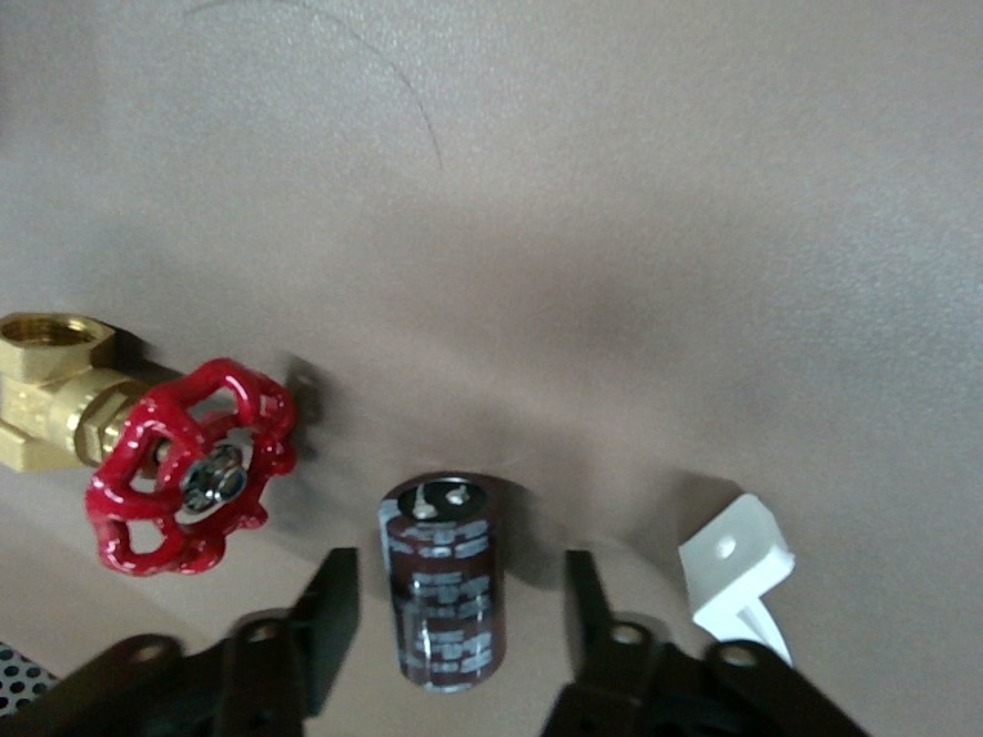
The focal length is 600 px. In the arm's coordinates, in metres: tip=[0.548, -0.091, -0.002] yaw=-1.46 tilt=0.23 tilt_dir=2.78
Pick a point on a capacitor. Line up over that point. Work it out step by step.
Capacitor: pixel (443, 598)
Going straight down, the gripper lands at: (458, 600)
Error right in the image ~ 0.001 m
Error up in the image ~ 0.019 m
Image right, in the arm's axes = (cos(yaw), sin(yaw)) = (cos(-1.46), sin(-1.46)) = (0.111, -0.994)
Image up, in the arm's axes = (-sin(yaw), cos(yaw)) = (0.994, 0.111)
Move = error right * image right + error up * image up = 0.001 * (0.111, -0.994) + 0.019 * (0.994, 0.111) = (0.019, 0.001) m
Goal = tip + move = (0.548, -0.091) + (0.019, 0.001) = (0.567, -0.090) m
Distance to move = sqrt(0.019**2 + 0.001**2) = 0.019 m
Lined up before the move (within 0.02 m)? 0.019 < 0.02, so yes
